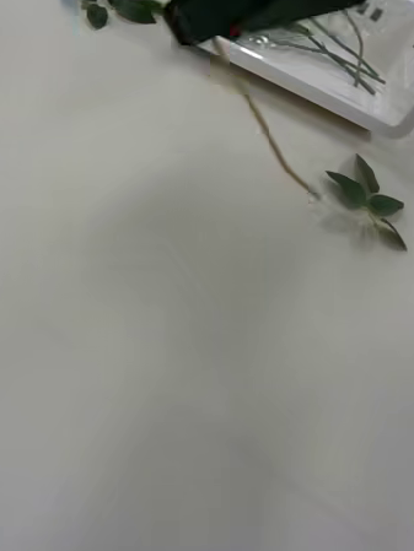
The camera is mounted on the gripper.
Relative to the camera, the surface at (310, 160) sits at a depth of 0.585 meters.
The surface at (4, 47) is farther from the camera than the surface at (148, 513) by 0.196 meters.
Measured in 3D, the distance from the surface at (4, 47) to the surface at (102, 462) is 0.450 meters.
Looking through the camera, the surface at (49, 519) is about 0.299 meters away.
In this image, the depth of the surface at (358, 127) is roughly 0.668 meters.
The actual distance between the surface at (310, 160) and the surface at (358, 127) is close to 0.139 meters.
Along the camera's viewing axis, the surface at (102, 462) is 0.326 meters out.
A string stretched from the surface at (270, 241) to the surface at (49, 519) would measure 0.304 meters.
